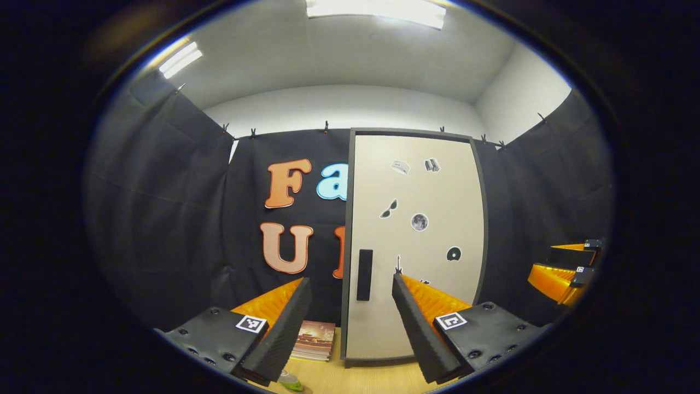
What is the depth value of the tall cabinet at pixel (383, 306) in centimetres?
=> 35.3
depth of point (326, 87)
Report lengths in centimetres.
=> 164.9
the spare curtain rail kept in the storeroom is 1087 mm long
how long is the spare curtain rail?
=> the spare curtain rail is 1087 mm long.
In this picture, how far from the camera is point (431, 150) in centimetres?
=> 41.9
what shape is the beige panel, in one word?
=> rectangular
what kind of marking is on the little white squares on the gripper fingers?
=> they have black and white marker patterns, like small printed tags.
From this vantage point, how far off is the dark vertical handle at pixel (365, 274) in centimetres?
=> 35.0
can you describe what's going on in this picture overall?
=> a fisheye view shows two gripper fingers with orange parts reaching toward a beige door panel with a dark frame. black curtains hang around the space, with big colorful letters on the one behind the panel. there's a light wooden surface below and bright lights on the ceiling.
